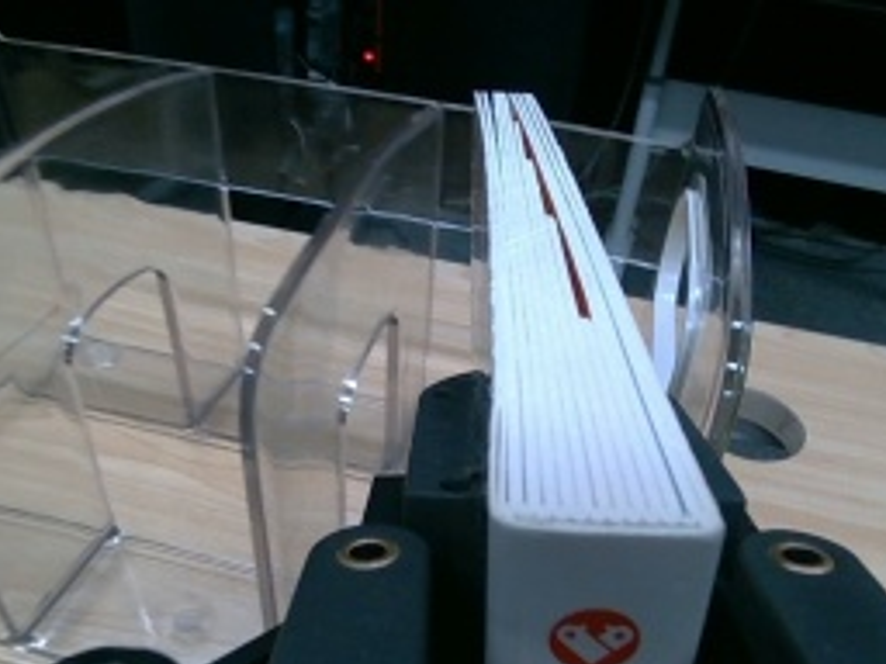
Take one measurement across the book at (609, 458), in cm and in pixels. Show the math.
Real size ≈ 2.0 cm
Edges: (491, 460), (695, 457)
Size in the image = sqrt((695 - 491)^2 + (460 - 457)^2) = 204 px
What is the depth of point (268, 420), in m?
0.14
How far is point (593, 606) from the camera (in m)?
0.07
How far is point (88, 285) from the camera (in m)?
0.21
